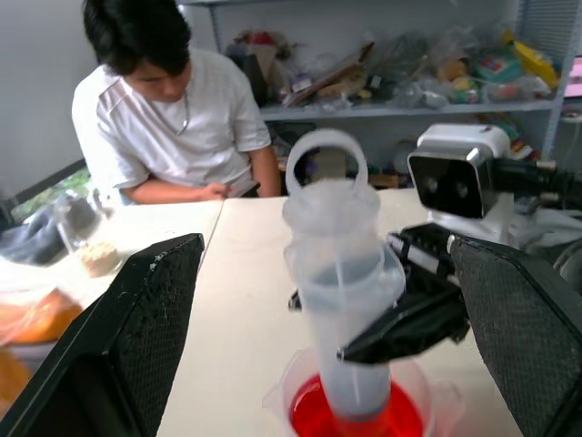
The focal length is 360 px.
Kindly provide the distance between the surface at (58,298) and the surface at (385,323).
about 33.6 centimeters
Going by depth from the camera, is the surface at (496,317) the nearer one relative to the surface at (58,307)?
yes
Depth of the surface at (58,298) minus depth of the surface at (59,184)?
about -71.9 centimeters
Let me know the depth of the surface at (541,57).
about 138.9 centimeters
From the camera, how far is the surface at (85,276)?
about 50.5 centimeters
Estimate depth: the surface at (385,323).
about 16.0 centimeters
